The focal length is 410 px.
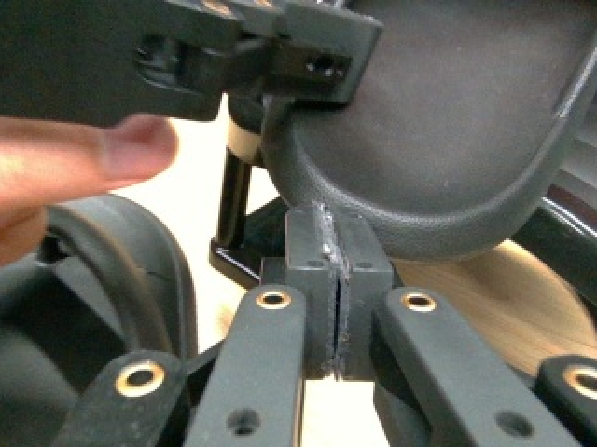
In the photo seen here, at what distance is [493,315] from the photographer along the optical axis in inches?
10.10

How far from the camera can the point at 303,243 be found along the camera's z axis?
4.14 inches

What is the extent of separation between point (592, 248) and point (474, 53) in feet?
0.26

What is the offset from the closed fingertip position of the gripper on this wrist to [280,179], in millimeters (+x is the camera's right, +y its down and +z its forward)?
(-12, -21, 23)

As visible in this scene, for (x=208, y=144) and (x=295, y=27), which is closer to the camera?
(x=295, y=27)

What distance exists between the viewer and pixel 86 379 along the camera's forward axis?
161 millimetres

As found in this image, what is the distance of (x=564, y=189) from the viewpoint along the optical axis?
0.481 feet

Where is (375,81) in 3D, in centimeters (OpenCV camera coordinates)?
(2.8, -5.2, 15.0)

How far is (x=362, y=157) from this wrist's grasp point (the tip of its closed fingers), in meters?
0.04

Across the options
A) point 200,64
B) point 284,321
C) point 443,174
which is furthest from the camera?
point 443,174

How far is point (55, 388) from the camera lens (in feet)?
0.51

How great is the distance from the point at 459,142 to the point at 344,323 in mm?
77

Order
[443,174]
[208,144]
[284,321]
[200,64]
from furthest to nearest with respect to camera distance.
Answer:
[208,144]
[443,174]
[284,321]
[200,64]

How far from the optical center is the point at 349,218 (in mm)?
119

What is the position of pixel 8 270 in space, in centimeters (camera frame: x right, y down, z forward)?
(-14.1, 2.3, 19.3)

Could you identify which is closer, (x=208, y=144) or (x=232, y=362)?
(x=232, y=362)

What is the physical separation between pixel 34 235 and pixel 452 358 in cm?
9.8

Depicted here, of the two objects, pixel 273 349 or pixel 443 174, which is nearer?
pixel 273 349

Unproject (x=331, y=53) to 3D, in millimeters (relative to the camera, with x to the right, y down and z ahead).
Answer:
(7, -38, 90)

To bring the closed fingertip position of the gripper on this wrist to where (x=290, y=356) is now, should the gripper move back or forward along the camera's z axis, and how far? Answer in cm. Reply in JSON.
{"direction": "back", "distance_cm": 4.4}

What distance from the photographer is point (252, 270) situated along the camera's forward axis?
0.23m

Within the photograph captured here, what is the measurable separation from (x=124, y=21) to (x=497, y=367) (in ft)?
0.25

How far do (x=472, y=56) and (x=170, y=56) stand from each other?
13.2 cm

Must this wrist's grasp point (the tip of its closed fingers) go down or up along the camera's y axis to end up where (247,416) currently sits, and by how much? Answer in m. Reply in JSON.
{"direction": "down", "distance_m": 0.021}

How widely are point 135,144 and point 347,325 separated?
6.1cm

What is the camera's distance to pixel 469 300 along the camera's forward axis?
0.26 m

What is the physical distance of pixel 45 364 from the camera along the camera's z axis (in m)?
0.16
